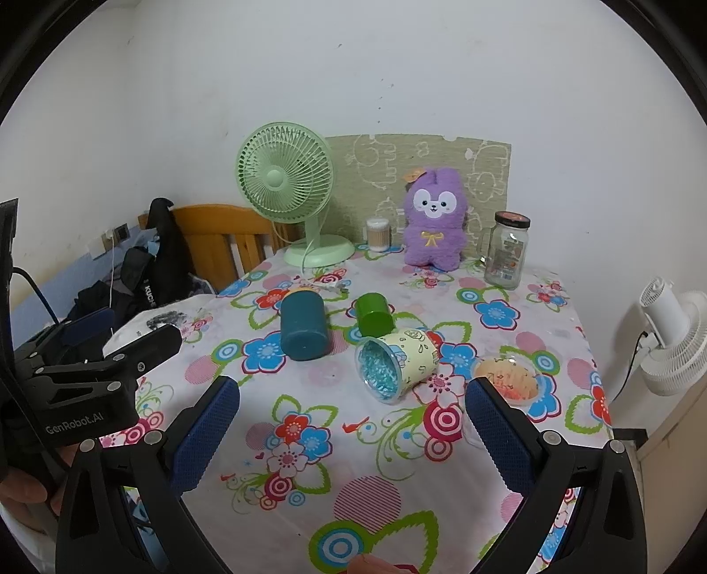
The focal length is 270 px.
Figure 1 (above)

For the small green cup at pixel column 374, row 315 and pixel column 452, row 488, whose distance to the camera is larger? small green cup at pixel column 374, row 315
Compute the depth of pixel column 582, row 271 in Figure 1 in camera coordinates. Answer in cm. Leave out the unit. 49.4
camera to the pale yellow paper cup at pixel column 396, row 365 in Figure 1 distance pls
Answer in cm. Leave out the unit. 26.6
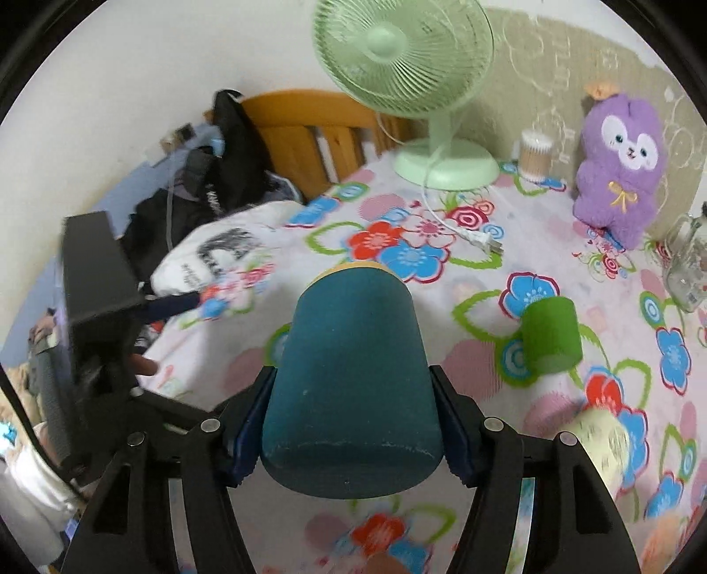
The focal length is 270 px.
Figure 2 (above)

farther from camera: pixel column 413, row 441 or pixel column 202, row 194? pixel column 202, row 194
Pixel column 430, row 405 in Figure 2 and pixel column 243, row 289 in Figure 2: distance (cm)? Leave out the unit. 27.2
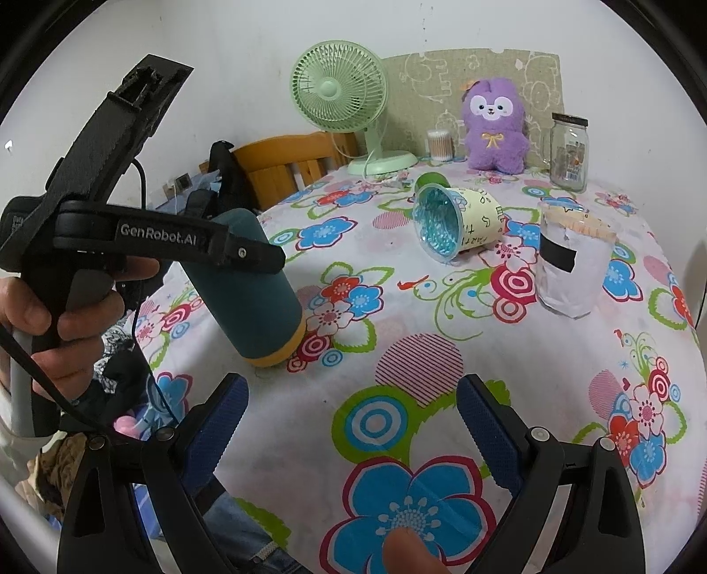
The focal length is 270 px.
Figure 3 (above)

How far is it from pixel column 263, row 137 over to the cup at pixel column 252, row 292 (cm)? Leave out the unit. 96.7
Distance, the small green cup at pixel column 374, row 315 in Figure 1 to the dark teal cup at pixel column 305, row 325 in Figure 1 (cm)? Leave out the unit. 9.5
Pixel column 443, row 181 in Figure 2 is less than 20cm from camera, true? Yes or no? No
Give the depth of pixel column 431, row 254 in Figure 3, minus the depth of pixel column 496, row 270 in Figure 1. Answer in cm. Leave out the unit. -19.8
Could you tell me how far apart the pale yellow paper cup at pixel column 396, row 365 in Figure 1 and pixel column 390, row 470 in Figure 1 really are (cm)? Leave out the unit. 10.6
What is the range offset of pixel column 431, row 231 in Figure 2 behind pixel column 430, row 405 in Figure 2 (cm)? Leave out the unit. 21.2
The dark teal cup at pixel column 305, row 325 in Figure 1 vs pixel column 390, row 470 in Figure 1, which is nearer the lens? pixel column 390, row 470 in Figure 1
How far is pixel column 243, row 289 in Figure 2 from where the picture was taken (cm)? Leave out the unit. 30.4
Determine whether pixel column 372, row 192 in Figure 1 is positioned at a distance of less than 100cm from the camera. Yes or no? Yes
